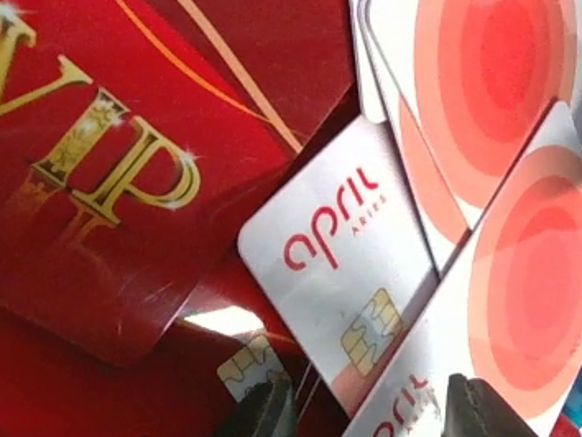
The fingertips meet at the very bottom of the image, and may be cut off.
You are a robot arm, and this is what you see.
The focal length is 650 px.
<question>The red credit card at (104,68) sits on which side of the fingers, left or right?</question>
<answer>Left.</answer>
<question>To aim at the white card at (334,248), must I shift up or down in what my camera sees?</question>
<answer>Up.</answer>
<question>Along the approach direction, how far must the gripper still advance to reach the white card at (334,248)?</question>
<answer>0.8 cm.</answer>
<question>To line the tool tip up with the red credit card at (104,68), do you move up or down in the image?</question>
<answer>Up.</answer>
